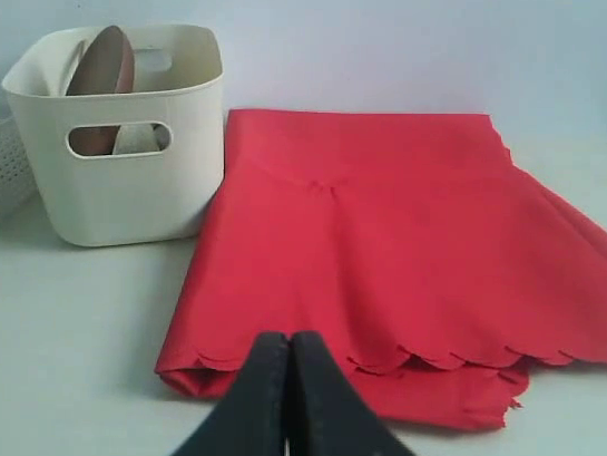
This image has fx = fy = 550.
Pixel (473, 388) is at a depth of 13.7 inches.
Pixel (456, 166) is at a depth of 23.6 inches.
Pixel (219, 342) is at a depth of 14.3 inches.
Pixel (28, 320) is at a depth of 15.8 inches.
Pixel (599, 188) is at a depth of 23.3 inches.
Pixel (111, 84) is at a depth of 17.0 inches.
Seen from the camera, pixel (301, 79) lies at a depth of 25.7 inches.
